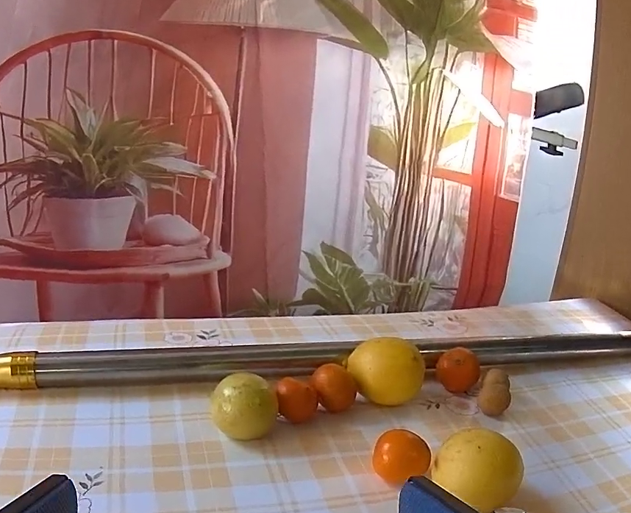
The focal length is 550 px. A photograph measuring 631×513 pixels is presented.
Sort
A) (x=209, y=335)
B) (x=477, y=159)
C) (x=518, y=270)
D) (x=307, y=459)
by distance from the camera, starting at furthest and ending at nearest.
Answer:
1. (x=518, y=270)
2. (x=477, y=159)
3. (x=209, y=335)
4. (x=307, y=459)

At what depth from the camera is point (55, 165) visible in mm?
744

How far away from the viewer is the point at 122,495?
300 millimetres

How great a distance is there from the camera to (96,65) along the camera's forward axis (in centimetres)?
71.3

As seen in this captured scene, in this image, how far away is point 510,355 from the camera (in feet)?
1.693

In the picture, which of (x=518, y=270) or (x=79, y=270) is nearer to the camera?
(x=79, y=270)

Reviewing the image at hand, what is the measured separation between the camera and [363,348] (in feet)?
1.417

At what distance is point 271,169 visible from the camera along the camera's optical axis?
32.90 inches

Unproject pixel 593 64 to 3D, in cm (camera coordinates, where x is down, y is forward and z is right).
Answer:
(-30.7, 73.4, 42.9)

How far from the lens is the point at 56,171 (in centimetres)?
74.6

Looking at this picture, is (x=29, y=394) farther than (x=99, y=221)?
No

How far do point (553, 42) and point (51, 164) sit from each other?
33.26 inches

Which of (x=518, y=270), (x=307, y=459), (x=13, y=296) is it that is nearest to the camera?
(x=307, y=459)

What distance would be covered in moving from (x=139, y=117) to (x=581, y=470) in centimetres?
70.1

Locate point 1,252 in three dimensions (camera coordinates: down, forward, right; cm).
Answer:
(-2.2, 76.1, -48.4)

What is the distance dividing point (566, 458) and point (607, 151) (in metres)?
0.541

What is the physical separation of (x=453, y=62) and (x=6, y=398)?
30.82 inches

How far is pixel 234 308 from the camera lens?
2.933ft

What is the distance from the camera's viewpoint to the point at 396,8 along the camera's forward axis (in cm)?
79.0

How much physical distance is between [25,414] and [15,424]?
0.015 m

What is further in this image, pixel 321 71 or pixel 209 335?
pixel 321 71

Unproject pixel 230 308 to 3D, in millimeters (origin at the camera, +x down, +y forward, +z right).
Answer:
(85, 892, -139)

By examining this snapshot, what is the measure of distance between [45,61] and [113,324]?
0.430m
